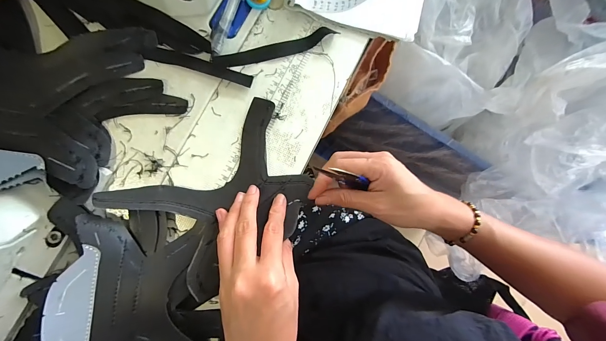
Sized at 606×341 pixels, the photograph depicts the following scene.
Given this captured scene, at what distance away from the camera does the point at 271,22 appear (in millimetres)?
283

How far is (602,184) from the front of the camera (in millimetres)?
447

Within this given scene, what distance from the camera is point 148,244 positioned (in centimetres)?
23.4

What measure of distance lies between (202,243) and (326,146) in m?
0.748

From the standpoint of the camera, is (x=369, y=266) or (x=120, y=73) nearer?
(x=120, y=73)

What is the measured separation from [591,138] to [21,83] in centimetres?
69.2

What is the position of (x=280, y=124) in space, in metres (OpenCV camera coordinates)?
(-0.023, -0.047, 0.270)

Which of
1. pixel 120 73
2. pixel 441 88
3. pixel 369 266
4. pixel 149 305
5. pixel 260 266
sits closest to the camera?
pixel 260 266

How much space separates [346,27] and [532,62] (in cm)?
42.9

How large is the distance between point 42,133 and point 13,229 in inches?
2.99

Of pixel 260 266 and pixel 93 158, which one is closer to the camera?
pixel 260 266

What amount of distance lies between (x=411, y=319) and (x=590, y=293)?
17.1cm

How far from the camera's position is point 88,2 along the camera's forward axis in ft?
0.781

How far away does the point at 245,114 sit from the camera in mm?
266

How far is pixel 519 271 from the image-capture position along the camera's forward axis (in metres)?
0.264

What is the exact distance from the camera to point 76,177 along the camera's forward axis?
0.214 metres

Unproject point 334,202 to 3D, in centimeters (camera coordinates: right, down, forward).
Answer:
(3.0, 3.0, 25.2)

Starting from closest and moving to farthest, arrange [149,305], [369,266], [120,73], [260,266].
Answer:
[260,266] → [149,305] → [120,73] → [369,266]

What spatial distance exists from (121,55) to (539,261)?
1.415 feet

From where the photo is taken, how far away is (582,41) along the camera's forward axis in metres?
0.476

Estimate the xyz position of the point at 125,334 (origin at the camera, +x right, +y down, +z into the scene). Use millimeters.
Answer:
(-142, 130, 212)

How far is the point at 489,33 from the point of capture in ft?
1.547

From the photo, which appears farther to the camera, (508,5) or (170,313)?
(508,5)
